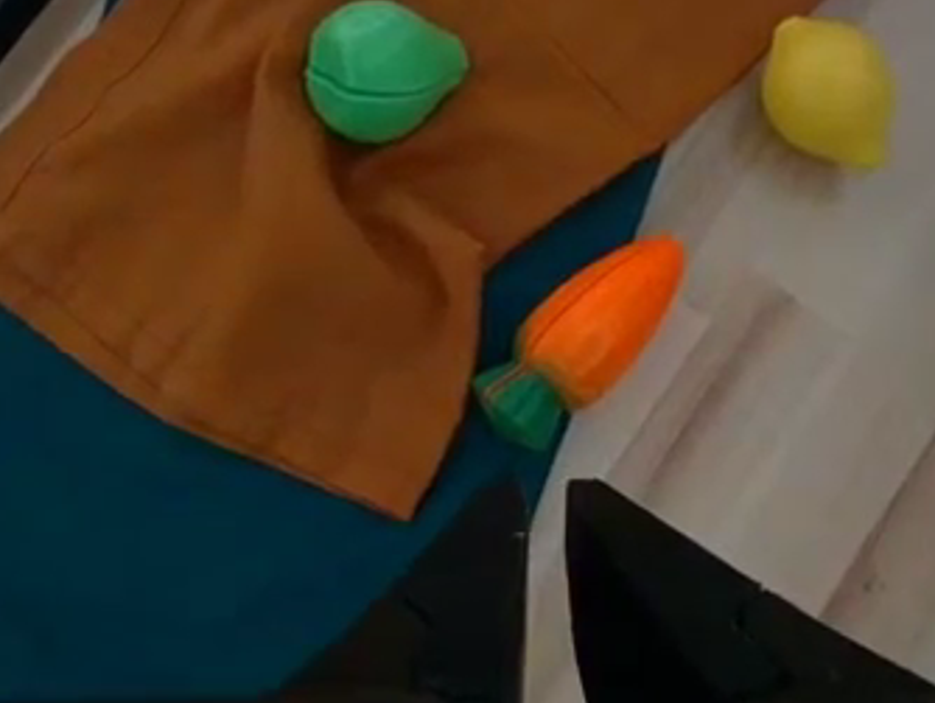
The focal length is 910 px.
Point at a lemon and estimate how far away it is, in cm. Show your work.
Pixel: (830, 82)
Endpoints: (818, 155), (838, 22)
Span in pixels = sqrt((838 - 818)^2 + (155 - 22)^2) = 134 px
Actual span ≈ 4.8 cm
Distance from the camera = focal length * actual span / span in pixels = 910 * 4.8 / 134 = 32.6 cm
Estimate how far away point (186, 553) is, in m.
0.335
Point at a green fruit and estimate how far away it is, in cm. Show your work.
Pixel: (387, 60)
Endpoints: (315, 36), (435, 108)
Span in pixels = sqrt((435 - 315)^2 + (108 - 36)^2) = 140 px
Actual span ≈ 4.9 cm
Distance from the camera = focal length * actual span / span in pixels = 910 * 4.9 / 140 = 31.9 cm
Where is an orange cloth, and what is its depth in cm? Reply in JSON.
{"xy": [244, 261], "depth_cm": 32.9}
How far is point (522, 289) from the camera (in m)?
0.347
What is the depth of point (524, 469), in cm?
34.0
